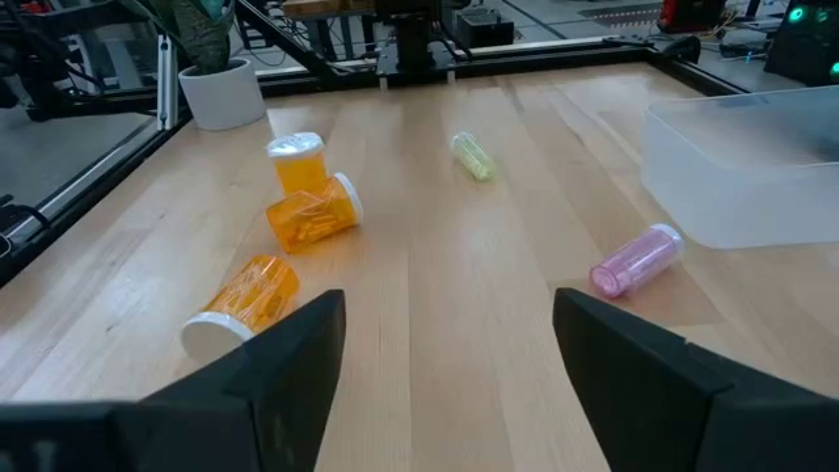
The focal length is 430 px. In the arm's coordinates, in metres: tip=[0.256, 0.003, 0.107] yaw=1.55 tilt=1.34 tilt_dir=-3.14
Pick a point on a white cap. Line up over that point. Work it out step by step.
White cap: at (214, 333)
Spot straight below the gripper: below the image
Error right in the image ≈ -0.133 m
Error up in the image ≈ 0.082 m
Image right, in the arm's axes = (cos(yaw), sin(yaw)) = (cos(1.55), sin(1.55)) = (0.021, 1.000)
Image up, in the arm's axes = (-sin(yaw), cos(yaw)) = (-1.000, 0.021)
Move = error right · image right + error up · image up = -0.133 · (0.021, 1.000) + 0.082 · (-1.000, 0.021) = (-0.085, -0.131) m
Goal = tip + move = (0.256, 0.003) + (-0.085, -0.131) = (0.171, -0.128) m
Distance to move = √((-0.085)² + (-0.131)²) = 0.156 m
Lined up to begin with (within 0.02 m)? 0.156 ≥ 0.02, so no
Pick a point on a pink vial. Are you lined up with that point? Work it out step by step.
Pink vial: at (645, 256)
Spot straight below the gripper: below the image
Error right in the image ≈ 0.126 m
Error up in the image ≈ 0.141 m
Image right, in the arm's axes = (cos(yaw), sin(yaw)) = (cos(1.55), sin(1.55)) = (0.021, 1.000)
Image up, in the arm's axes = (-sin(yaw), cos(yaw)) = (-1.000, 0.021)
Move = error right · image right + error up · image up = 0.126 · (0.021, 1.000) + 0.141 · (-1.000, 0.021) = (-0.138, 0.129) m
Goal = tip + move = (0.256, 0.003) + (-0.138, 0.129) = (0.118, 0.132) m
Distance to move = √((-0.138)² + 0.129²) = 0.189 m
Lined up (within 0.02 m)? 0.189 ≥ 0.02, so no
